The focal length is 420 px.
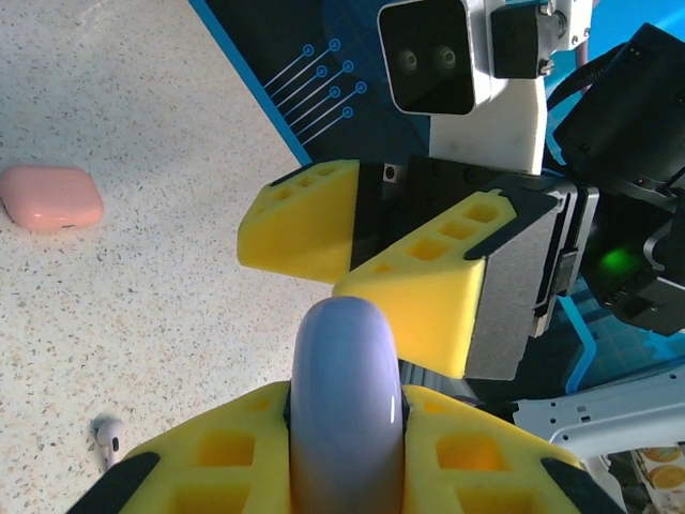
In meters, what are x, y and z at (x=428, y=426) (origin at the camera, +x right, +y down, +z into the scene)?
(0.015, 0.030, 0.073)

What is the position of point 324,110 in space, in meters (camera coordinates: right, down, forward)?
(-0.028, -0.235, 0.673)

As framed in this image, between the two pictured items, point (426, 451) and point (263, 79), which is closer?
point (426, 451)

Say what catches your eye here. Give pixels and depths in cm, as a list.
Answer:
- pink case (50, 198): 26.9 cm

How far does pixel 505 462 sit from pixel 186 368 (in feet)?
0.97

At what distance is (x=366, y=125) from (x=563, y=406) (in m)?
0.47

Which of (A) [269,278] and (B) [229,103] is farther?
(B) [229,103]

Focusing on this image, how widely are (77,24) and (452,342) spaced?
1.517 feet

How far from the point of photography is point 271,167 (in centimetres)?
56.9

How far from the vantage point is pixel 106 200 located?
328 mm

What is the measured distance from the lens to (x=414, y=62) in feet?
0.51

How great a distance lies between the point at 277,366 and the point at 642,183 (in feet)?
1.07

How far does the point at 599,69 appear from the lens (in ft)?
0.67

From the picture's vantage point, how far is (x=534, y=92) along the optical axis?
14.8 cm

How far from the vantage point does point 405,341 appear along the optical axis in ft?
0.36

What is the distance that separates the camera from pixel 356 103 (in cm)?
65.5

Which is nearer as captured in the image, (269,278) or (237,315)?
(237,315)

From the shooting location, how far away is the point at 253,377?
371mm
